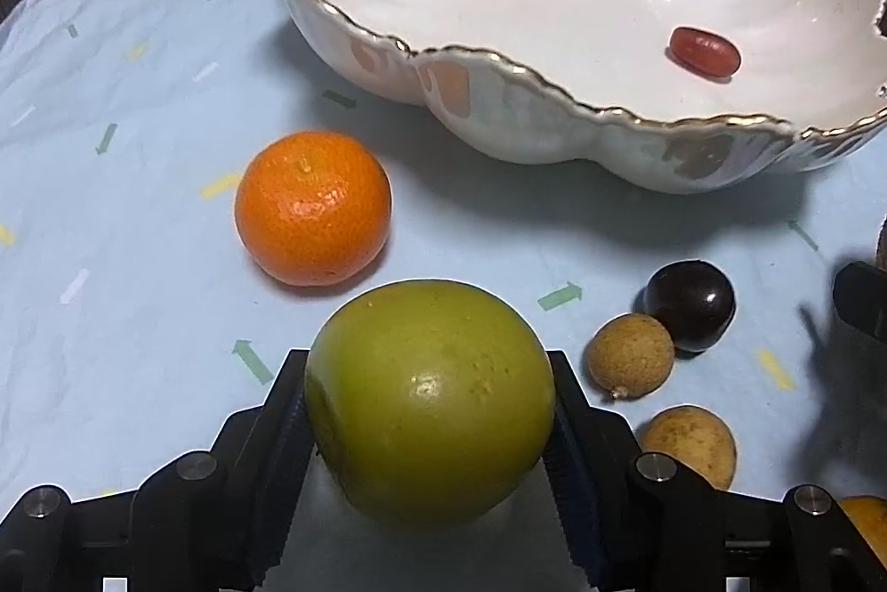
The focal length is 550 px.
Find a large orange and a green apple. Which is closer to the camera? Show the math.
Large orange: pixel (315, 199), depth: about 13.7 cm
Green apple: pixel (429, 388), depth: about 7.9 cm
Compare the depths: 7.9 < 13.7
Closer to the camera: green apple
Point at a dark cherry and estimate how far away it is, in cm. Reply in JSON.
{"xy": [690, 296], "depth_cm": 13.0}
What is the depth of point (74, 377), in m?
0.133
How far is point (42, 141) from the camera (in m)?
0.193
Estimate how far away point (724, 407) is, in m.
0.131
